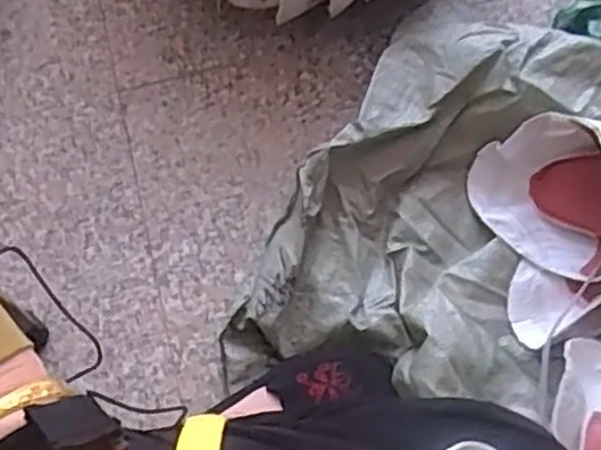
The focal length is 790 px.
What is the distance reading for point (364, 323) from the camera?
72.3 centimetres

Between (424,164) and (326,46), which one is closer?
(424,164)

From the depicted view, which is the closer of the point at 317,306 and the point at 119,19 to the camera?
the point at 317,306

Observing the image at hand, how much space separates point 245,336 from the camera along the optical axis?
74.0 cm

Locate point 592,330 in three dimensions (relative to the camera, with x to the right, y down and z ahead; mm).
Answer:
(259, 93, 697)

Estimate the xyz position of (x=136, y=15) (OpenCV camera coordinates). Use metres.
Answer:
(-0.179, -0.229, 0.892)

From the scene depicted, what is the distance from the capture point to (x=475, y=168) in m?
0.792

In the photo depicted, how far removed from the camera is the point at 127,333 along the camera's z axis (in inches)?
29.98

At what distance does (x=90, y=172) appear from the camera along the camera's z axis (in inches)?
32.81

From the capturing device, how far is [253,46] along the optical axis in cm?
87.7

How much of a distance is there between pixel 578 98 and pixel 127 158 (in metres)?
0.451

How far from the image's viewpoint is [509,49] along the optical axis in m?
0.756

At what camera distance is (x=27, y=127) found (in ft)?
2.804

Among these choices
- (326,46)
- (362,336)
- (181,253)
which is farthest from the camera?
(326,46)

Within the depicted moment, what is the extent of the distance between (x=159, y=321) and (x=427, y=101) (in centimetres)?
33.4

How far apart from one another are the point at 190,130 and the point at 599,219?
41.8cm

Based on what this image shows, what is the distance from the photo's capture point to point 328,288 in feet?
2.414

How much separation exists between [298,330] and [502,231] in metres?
0.217

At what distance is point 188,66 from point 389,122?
9.73 inches

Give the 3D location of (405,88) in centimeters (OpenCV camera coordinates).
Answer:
(10.0, -13.0, 77.1)

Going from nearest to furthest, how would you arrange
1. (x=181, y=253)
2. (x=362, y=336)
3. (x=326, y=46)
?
1. (x=362, y=336)
2. (x=181, y=253)
3. (x=326, y=46)

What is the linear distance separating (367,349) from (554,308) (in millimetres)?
180

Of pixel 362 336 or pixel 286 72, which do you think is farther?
pixel 286 72
